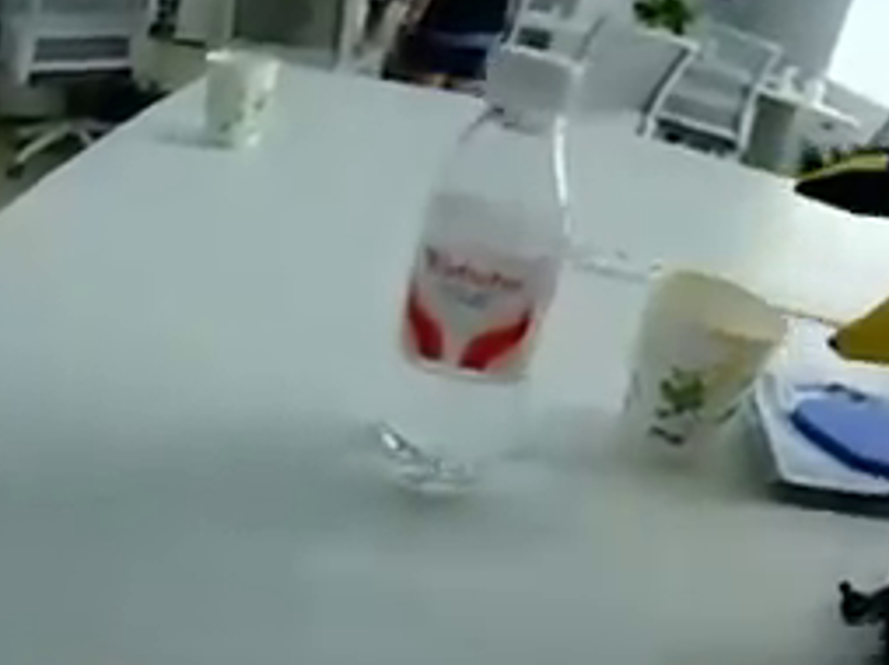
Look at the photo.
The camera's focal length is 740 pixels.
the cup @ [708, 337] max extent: 9.3 centimeters
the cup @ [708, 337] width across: 5.7 centimeters
